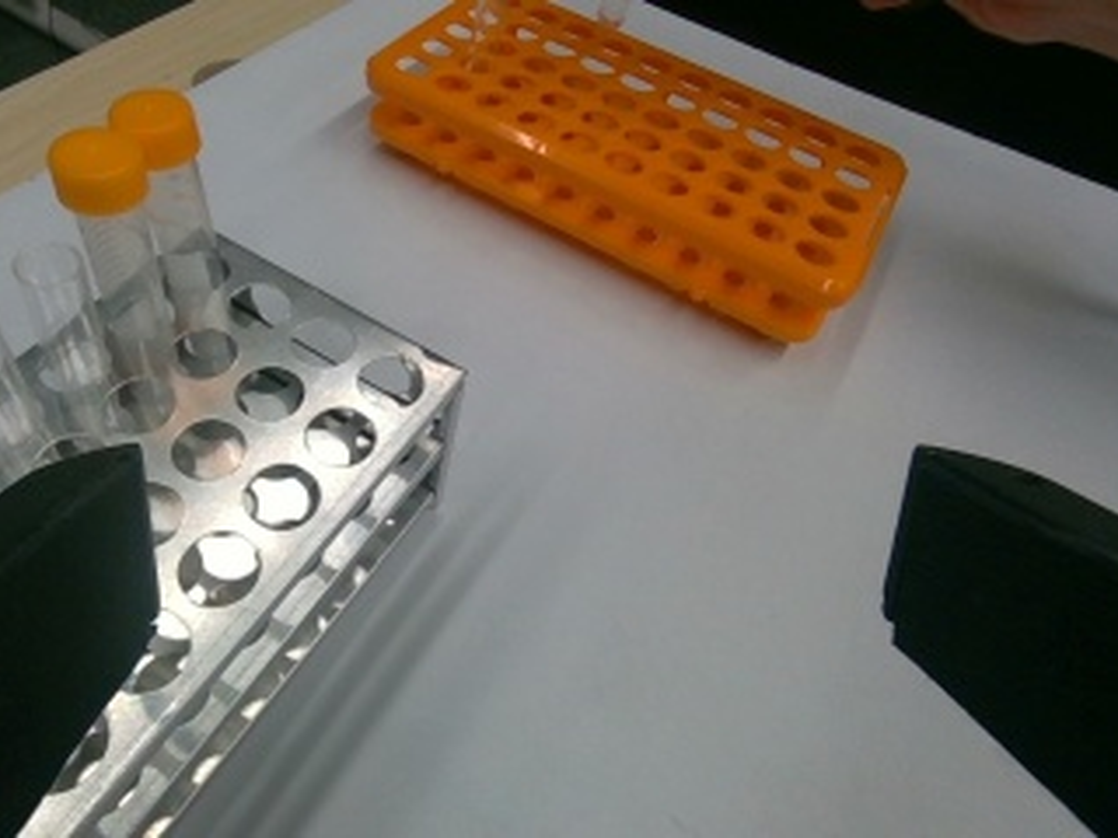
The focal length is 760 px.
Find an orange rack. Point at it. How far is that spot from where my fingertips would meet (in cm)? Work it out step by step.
Where the fingertips would meet: at (515, 469), depth ≈ 11.4 cm
Orange rack: at (683, 172), depth ≈ 33.6 cm
Forward = object depth - fingertip depth = 33.6 - 11.4 = 22.2 cm
Right of the fingertips ≈ 9.3 cm
Down from the fingertips ≈ -11.7 cm
Total distance = √(forward² + right² + down²) = √(22.2² + 9.3² + (-11.7)²) = 26.8 cm
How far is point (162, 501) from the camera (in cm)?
18.5
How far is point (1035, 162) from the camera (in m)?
0.460
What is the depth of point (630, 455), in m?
0.301
